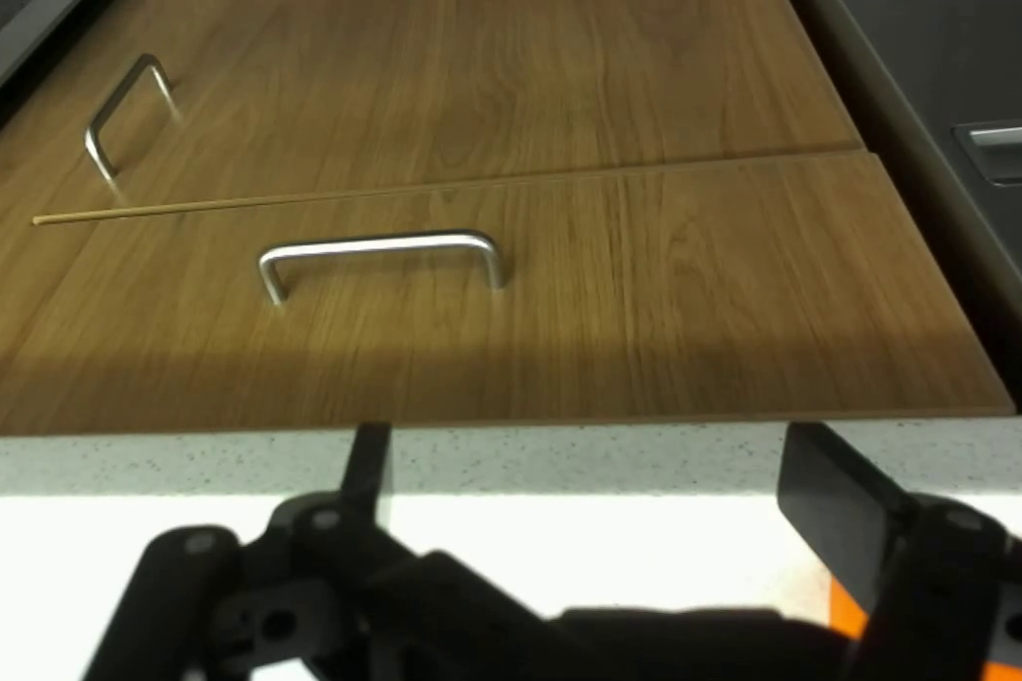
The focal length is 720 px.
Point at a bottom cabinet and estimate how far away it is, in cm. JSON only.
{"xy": [546, 89], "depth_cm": 42.9}
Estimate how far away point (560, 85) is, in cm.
43.0
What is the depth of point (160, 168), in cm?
44.7
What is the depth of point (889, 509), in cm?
12.3
